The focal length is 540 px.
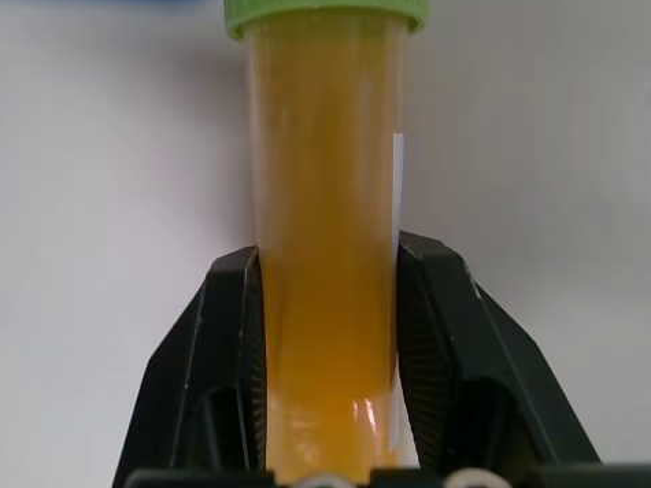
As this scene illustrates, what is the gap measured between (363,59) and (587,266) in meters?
0.067

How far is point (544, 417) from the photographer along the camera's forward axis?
66mm

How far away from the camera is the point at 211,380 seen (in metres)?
0.065

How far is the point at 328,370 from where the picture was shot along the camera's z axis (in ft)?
0.298

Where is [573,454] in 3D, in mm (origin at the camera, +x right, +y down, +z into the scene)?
(28, 24, 64)

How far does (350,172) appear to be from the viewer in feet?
0.274

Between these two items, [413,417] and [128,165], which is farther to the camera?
[128,165]

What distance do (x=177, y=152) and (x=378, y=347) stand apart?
0.192 ft

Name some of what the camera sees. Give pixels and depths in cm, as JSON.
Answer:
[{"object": "tube", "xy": [326, 183], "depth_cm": 8.3}]

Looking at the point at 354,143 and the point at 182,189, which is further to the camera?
the point at 182,189

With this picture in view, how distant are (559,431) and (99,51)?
0.362ft

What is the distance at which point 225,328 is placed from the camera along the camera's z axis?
72mm

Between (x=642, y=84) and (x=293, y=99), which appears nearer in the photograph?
(x=293, y=99)

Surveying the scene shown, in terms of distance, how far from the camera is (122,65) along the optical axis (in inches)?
4.44

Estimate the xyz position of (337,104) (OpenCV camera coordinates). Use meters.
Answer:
(0.002, -0.021, 0.081)

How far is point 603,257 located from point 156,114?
9.8 cm

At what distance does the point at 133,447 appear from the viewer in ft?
0.196

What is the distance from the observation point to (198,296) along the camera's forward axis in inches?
3.08
